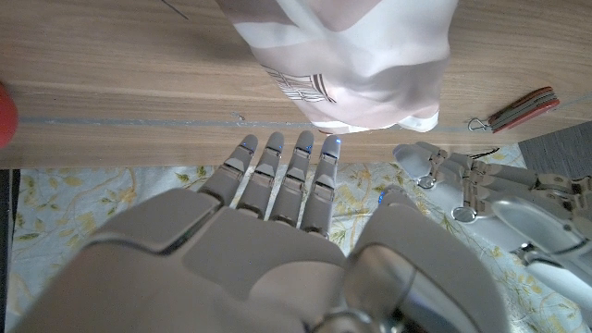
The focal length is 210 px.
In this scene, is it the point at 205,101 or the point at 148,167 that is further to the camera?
the point at 148,167

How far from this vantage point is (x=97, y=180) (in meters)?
0.529

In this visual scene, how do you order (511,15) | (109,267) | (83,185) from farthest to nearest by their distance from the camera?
1. (83,185)
2. (511,15)
3. (109,267)

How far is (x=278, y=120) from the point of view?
353mm

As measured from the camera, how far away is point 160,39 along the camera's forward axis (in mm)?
183

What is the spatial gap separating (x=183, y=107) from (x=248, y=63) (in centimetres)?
13.1

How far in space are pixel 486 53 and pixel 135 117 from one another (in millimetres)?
464

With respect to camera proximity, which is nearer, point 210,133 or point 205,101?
point 205,101

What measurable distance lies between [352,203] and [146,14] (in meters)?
0.568

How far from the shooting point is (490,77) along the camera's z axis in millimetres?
285

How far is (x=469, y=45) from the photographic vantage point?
224mm

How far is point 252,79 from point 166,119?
16.5 centimetres

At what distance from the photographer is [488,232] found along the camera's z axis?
139 millimetres

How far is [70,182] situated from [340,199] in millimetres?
708

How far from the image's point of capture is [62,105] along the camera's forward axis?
0.856 ft

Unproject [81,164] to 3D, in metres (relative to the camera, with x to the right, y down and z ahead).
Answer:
(-0.498, -0.020, 0.470)

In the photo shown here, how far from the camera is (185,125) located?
1.110ft

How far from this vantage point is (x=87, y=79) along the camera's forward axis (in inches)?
8.67

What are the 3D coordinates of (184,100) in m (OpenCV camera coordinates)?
(-0.153, -0.090, 0.273)

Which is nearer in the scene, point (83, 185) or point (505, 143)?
point (83, 185)

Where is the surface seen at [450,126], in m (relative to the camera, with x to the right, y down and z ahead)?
(0.328, -0.096, 0.449)

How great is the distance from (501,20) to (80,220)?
2.733 feet

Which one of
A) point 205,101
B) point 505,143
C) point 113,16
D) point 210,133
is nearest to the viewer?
point 113,16
